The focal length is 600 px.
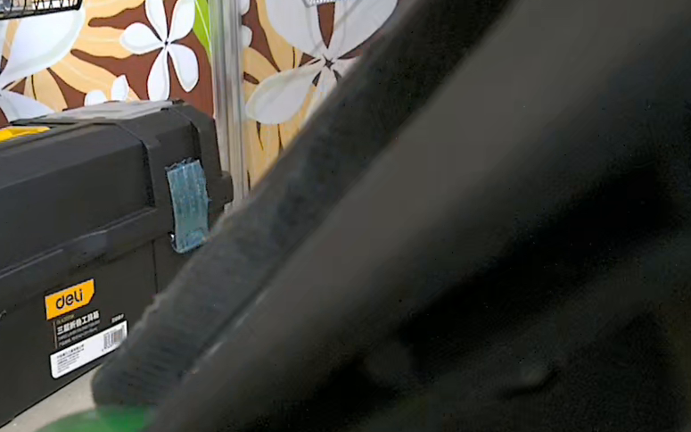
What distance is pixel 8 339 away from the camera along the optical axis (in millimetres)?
373

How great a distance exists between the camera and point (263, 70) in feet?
2.931

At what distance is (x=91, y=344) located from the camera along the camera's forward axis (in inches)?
17.79

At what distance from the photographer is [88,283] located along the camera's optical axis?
441 millimetres

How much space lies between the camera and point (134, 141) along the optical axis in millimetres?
482

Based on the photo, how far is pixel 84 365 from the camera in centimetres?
44.7

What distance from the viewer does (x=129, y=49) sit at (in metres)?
0.742

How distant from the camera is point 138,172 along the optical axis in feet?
1.590

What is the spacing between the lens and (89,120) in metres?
0.516

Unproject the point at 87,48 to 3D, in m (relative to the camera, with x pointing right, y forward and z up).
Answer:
(-0.299, 0.681, 0.190)
